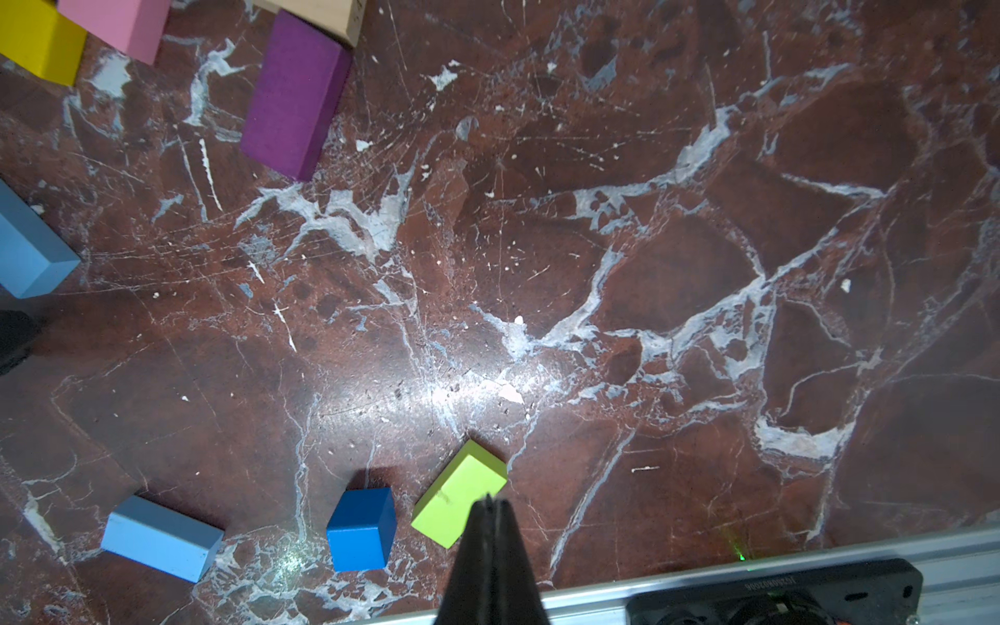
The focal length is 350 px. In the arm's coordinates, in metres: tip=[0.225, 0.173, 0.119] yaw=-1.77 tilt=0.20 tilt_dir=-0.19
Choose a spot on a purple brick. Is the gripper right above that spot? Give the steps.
Purple brick: pixel (307, 63)
Spot straight below the gripper: (494, 350)
Offset right in the picture ≈ -0.085 m
Offset up in the picture ≈ 0.133 m
Picture right, in the arm's axes = (cos(yaw), sin(yaw)) = (cos(-1.77), sin(-1.77)) = (-0.198, -0.980)
Picture up, in the arm's axes = (-sin(yaw), cos(yaw)) = (0.980, -0.198)
Move = offset right * picture right + offset up * picture up = -0.085 * (-0.198, -0.980) + 0.133 * (0.980, -0.198) = (0.147, 0.057) m
New position = tip + move = (0.225, 0.173) + (0.147, 0.057) = (0.372, 0.230) m
Length of the move = sqrt(0.147^2 + 0.057^2) = 0.158 m
Lined up (within 0.02 m)? 0.158 >= 0.02, so no
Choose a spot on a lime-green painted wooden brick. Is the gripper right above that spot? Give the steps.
Lime-green painted wooden brick: pixel (474, 476)
Spot straight below the gripper: (494, 350)
Offset right in the picture ≈ -0.010 m
Offset up in the picture ≈ -0.069 m
Picture right, in the arm's axes = (cos(yaw), sin(yaw)) = (cos(-1.77), sin(-1.77)) = (-0.198, -0.980)
Picture up, in the arm's axes = (-sin(yaw), cos(yaw)) = (0.980, -0.198)
Move = offset right * picture right + offset up * picture up = -0.010 * (-0.198, -0.980) + (-0.069) * (0.980, -0.198) = (-0.066, 0.023) m
New position = tip + move = (0.225, 0.173) + (-0.066, 0.023) = (0.159, 0.196) m
Length of the move = sqrt((-0.066)^2 + 0.023^2) = 0.070 m
Lined up (within 0.02 m)? 0.070 >= 0.02, so no
